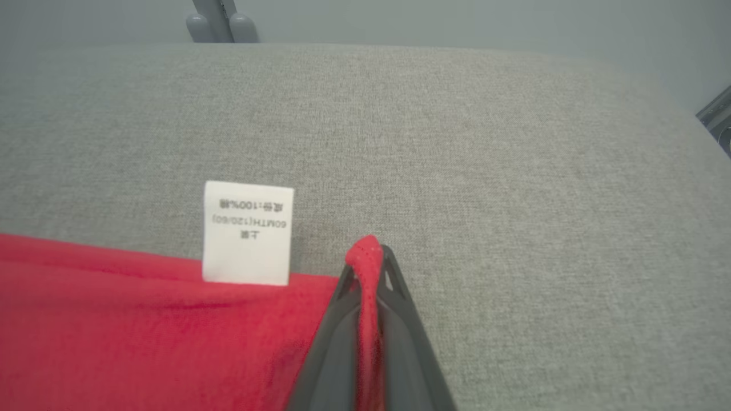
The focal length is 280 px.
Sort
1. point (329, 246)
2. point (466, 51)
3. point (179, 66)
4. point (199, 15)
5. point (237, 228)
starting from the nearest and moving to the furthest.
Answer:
point (237, 228) < point (329, 246) < point (179, 66) < point (466, 51) < point (199, 15)

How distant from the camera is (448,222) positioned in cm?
12.6

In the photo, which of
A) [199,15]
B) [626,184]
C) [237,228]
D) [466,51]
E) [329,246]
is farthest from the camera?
[199,15]

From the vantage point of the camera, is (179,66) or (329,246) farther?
(179,66)

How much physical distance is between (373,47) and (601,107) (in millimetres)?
160

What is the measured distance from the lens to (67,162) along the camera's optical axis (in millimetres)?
131

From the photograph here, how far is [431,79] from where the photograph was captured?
18.4cm

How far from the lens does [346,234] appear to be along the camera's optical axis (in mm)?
119

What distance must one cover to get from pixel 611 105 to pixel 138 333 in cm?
28.3

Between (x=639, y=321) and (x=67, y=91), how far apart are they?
32.2 cm

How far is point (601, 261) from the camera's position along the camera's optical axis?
0.122 m

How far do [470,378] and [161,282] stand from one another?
0.114m

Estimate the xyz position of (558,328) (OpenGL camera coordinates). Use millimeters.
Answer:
(74, -38, -106)

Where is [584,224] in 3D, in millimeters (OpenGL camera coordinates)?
(103, 2, -131)

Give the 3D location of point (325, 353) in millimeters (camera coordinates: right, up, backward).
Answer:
(-9, -27, -61)

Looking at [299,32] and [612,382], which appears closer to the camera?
[612,382]

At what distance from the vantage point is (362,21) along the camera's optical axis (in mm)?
440

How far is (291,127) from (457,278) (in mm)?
113

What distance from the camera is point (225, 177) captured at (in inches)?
5.15

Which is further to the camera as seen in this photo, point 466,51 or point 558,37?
point 558,37

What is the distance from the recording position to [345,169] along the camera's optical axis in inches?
5.41

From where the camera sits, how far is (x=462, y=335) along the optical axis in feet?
0.336

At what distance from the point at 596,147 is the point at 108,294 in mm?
243
